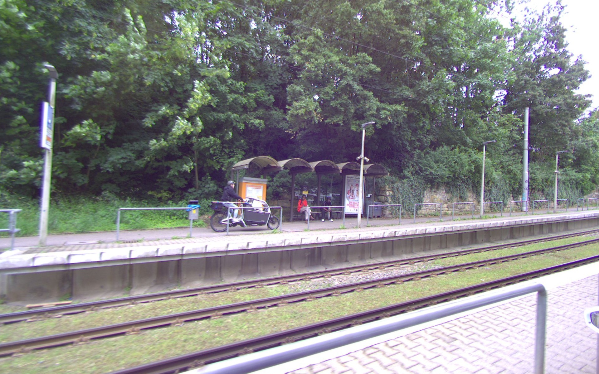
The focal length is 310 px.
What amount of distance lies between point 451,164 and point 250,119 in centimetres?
1301

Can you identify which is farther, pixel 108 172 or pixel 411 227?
pixel 108 172

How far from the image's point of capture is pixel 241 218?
11072mm

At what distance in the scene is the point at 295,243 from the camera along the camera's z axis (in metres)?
9.83

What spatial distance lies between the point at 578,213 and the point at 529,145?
8463mm

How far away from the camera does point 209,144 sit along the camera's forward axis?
521 inches

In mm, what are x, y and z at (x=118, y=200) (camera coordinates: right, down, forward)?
(-7991, 462, 13352)

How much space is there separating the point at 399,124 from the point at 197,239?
12.0m

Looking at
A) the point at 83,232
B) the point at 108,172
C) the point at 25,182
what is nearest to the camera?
the point at 83,232

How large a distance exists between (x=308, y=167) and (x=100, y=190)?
10055 millimetres

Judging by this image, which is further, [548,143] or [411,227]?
[548,143]

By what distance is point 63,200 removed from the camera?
12508 millimetres

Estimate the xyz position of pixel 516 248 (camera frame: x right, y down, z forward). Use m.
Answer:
(9.50, 2.52, 13.60)

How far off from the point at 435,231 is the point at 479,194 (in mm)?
6012

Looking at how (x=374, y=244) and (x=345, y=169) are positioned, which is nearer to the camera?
(x=374, y=244)

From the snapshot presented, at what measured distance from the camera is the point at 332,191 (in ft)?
55.2

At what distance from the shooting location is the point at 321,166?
14.9 meters

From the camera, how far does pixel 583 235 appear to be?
678 inches

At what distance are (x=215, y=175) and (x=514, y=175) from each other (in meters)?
21.7

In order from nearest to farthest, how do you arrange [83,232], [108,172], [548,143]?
[83,232]
[108,172]
[548,143]

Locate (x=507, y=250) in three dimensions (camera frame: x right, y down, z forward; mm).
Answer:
(8737, 2508, 13029)

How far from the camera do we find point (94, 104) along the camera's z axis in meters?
13.2

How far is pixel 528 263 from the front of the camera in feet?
35.4
